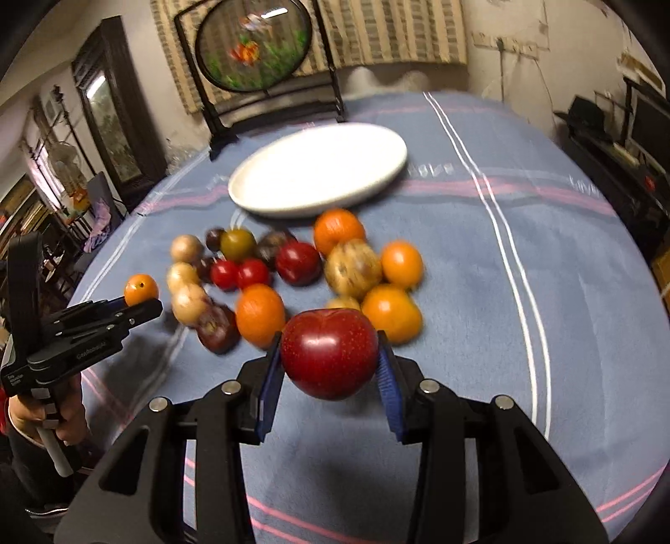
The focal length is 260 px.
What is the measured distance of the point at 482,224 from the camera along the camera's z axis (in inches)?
8.83

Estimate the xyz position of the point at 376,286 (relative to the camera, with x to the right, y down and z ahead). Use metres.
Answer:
(0.033, 0.010, 0.188)

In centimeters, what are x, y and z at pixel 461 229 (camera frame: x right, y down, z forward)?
(12.6, -4.2, 22.7)

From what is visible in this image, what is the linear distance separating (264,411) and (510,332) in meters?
0.17

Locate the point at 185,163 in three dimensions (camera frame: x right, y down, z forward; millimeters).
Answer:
(-404, -304, 582)

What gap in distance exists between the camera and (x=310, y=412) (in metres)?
0.15

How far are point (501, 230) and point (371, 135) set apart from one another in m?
0.26

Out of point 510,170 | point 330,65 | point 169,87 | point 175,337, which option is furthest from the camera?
point 169,87

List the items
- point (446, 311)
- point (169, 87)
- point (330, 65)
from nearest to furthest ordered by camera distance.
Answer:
point (446, 311)
point (330, 65)
point (169, 87)

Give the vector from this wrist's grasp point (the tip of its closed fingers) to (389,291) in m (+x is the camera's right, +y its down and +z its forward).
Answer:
(0.036, -0.025, 0.036)

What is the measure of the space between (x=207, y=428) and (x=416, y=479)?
0.13 m

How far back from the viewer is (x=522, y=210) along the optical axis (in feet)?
0.71

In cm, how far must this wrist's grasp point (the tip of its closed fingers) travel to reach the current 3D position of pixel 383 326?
4.2

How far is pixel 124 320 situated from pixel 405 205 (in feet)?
0.96

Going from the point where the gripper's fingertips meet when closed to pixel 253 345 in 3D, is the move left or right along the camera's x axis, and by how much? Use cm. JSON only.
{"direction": "left", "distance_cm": 5.9}

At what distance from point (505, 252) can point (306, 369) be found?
0.21 metres

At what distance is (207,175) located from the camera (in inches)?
19.08

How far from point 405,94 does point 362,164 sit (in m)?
0.43

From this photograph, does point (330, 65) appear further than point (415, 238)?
Yes

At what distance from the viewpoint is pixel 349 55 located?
828mm

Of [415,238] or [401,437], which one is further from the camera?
[415,238]

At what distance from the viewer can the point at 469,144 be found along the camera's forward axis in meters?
0.33

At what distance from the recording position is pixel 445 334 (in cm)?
16.8

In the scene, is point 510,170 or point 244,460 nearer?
point 244,460

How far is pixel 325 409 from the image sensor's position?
0.15m

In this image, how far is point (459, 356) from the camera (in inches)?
6.08

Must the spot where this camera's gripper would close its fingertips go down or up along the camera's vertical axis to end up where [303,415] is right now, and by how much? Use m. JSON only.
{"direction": "down", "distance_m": 0.057}
